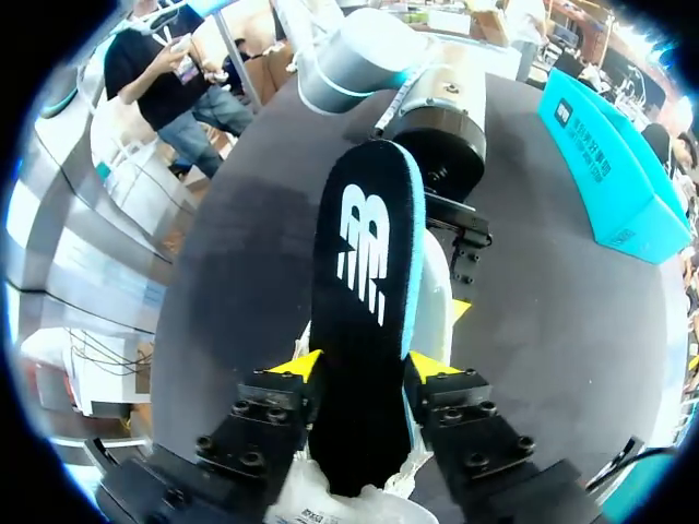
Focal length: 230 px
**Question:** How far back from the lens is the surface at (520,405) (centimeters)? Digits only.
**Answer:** 16

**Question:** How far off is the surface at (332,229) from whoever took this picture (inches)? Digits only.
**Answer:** 5

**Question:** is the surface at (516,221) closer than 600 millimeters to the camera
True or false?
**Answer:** True.

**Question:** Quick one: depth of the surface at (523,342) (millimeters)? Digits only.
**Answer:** 188

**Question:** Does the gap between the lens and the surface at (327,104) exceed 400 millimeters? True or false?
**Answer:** False.

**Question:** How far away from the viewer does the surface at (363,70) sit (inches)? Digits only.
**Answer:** 7

